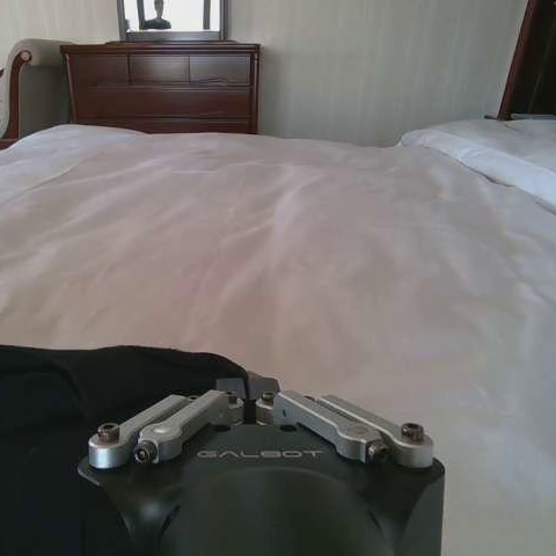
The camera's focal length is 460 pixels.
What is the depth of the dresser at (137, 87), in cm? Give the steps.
True span ≈ 109.0 cm
Edges: (70, 87), (257, 87)
Apparent span = 257 - 70 = 187 px
Distance from the camera = focal length × true span / apparent span = 460 × 109.0 / 187 = 268.1 cm
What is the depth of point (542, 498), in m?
0.236
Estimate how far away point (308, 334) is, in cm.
36.9
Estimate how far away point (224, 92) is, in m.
2.573
